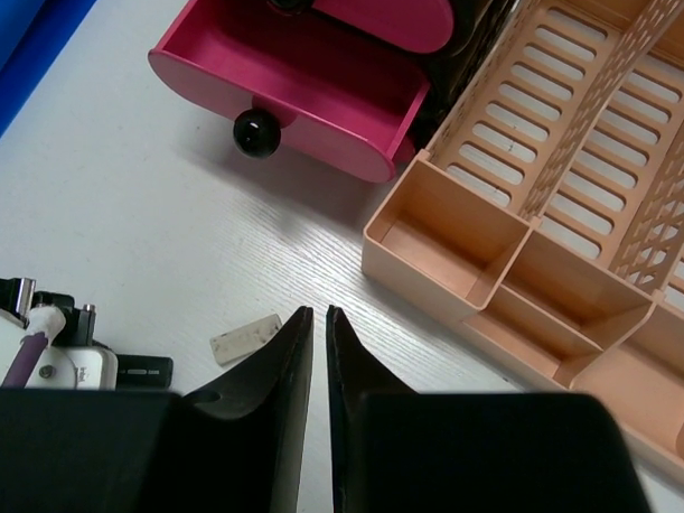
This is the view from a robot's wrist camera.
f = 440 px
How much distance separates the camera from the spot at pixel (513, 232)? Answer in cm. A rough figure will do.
28

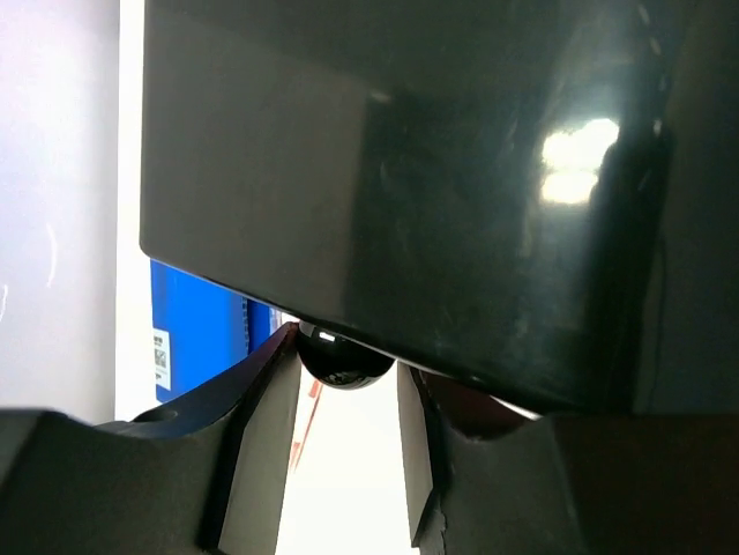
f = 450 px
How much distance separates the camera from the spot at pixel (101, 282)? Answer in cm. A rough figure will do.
73

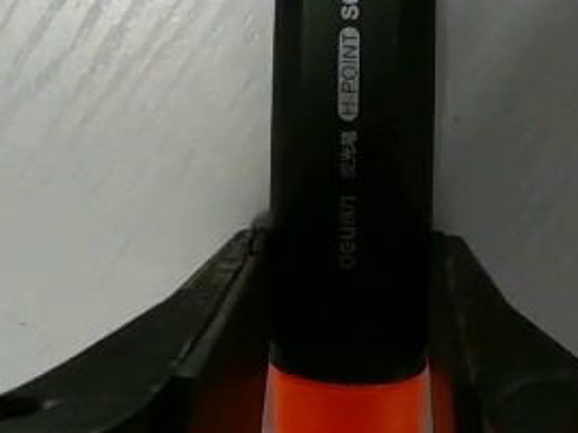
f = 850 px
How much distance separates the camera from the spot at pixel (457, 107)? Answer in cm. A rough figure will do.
14

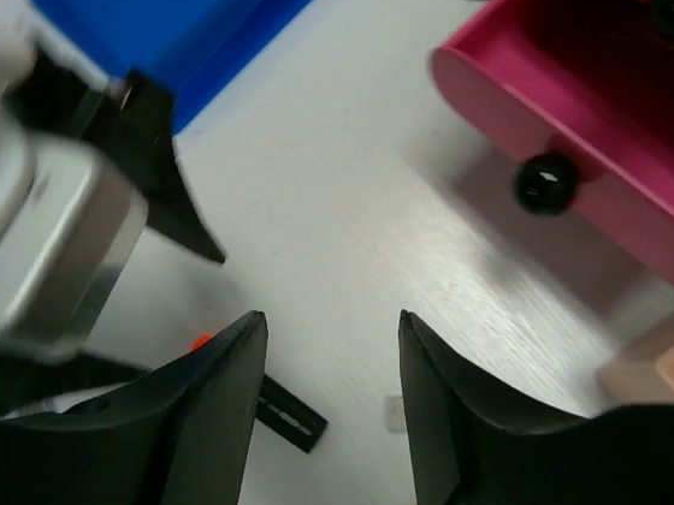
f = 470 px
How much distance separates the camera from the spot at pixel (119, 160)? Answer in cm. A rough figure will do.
16

